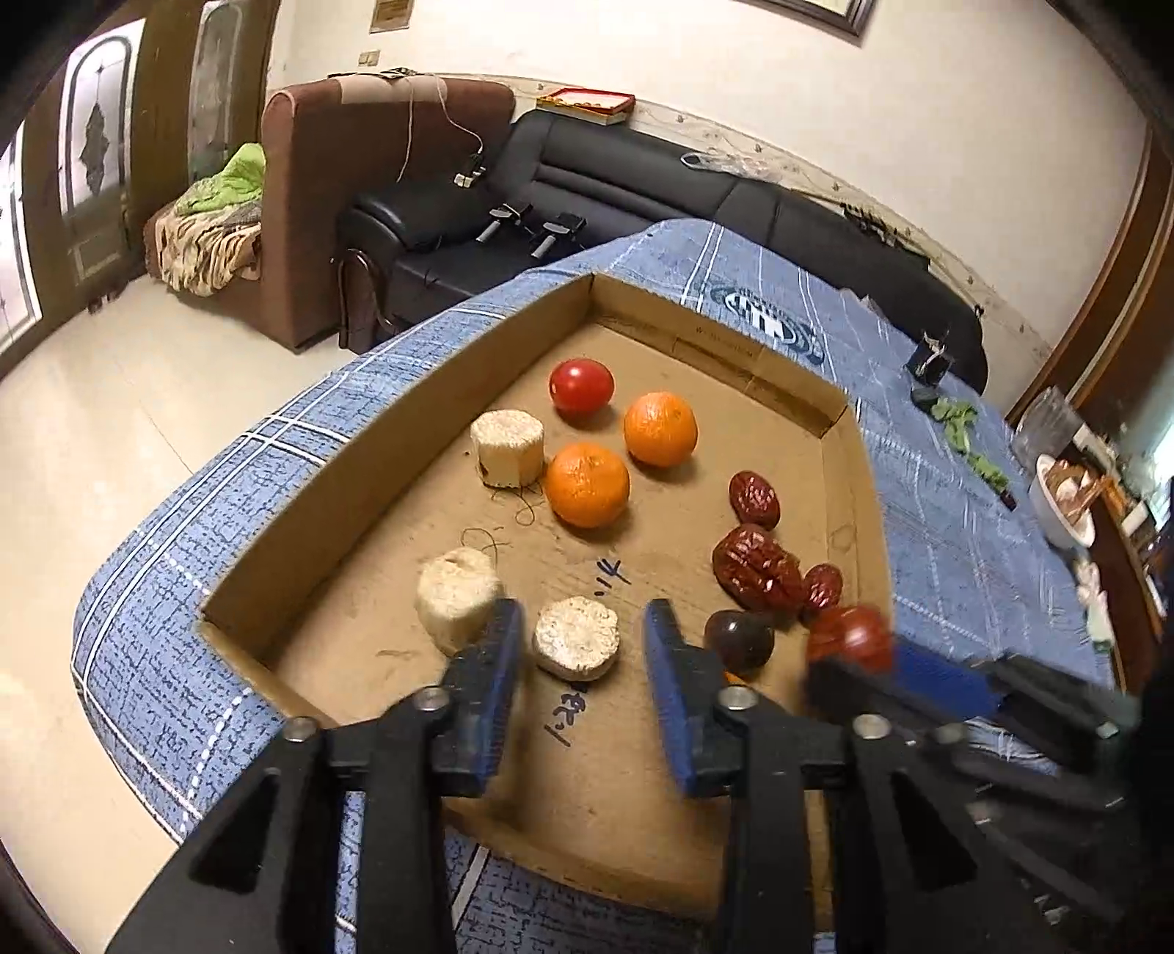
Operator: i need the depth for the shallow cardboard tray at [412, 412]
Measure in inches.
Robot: 6.4
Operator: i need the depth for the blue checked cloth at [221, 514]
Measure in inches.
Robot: 5.3
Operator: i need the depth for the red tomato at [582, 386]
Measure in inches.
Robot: 8.2
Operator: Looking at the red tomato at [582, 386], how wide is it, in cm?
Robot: 3.2
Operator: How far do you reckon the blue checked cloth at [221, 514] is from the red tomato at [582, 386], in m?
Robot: 0.170
